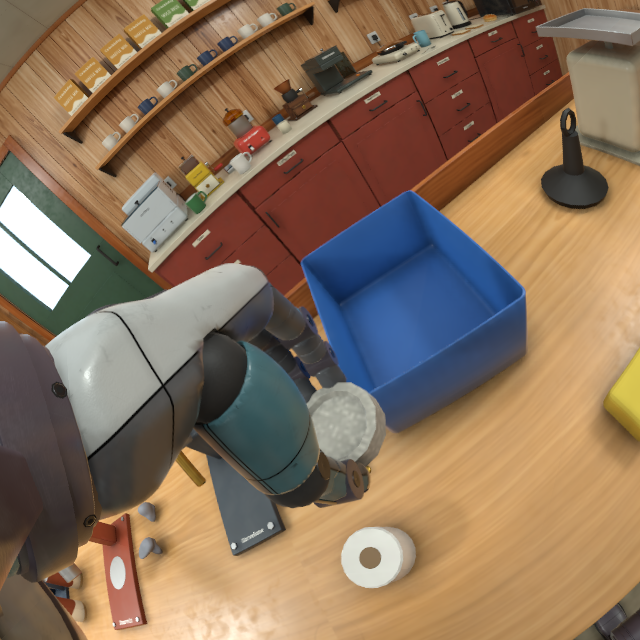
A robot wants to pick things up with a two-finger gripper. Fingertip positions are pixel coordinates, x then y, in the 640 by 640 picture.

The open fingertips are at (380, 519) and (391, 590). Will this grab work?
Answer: Yes

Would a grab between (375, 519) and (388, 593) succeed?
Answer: Yes

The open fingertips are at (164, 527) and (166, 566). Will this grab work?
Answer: No

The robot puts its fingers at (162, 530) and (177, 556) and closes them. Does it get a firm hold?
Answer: No

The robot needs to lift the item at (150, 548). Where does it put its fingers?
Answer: [[150, 536], [163, 562]]

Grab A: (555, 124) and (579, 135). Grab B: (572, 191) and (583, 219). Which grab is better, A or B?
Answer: A

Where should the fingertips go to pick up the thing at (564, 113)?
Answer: [[547, 128], [585, 131]]

